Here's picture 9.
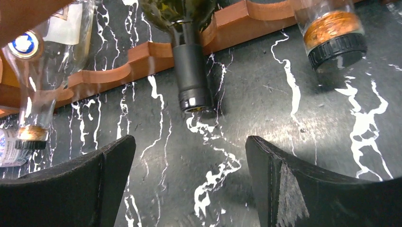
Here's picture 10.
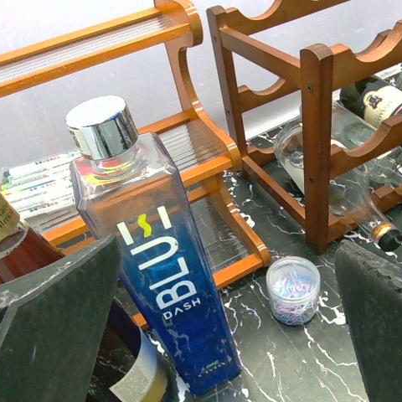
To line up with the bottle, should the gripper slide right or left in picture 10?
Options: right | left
left
